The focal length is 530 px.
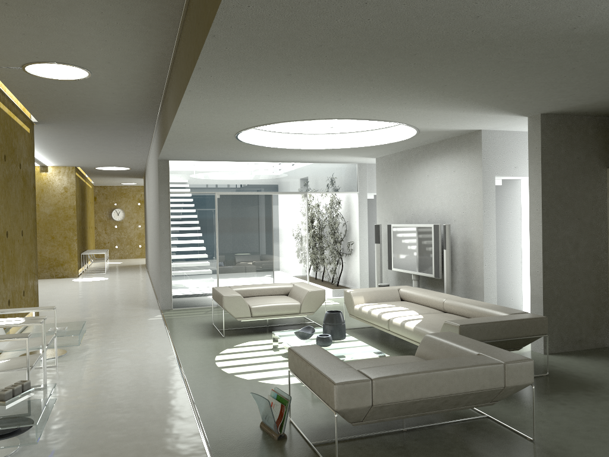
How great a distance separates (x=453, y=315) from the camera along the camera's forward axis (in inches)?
240

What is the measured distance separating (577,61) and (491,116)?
2.11 meters

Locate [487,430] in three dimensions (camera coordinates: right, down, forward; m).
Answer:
(1.34, 1.47, 3.85)

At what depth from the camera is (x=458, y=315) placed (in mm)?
6124

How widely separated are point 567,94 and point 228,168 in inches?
246

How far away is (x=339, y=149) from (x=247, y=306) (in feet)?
9.85

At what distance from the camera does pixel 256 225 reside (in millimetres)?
9990

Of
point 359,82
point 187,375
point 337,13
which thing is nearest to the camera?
point 337,13

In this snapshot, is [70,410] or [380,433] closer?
[380,433]

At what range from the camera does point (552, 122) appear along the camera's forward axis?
5942 mm

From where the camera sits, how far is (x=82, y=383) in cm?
518

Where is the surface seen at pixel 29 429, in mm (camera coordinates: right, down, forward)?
(-1830, 1335, 3508)

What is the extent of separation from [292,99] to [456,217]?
3.54 m

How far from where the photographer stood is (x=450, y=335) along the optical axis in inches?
172

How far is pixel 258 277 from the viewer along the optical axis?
1000cm

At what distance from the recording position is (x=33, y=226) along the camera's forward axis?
28.7ft

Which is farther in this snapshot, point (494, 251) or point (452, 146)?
point (452, 146)

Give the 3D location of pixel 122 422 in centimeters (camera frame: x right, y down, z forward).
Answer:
(-143, 152, 414)

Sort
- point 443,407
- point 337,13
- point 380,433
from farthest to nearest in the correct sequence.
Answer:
point 380,433 > point 443,407 > point 337,13

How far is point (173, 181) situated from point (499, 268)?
225 inches

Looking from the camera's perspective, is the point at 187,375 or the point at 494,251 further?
the point at 494,251

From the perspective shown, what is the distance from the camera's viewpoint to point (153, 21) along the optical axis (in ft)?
14.9

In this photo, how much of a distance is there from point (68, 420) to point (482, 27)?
13.6ft
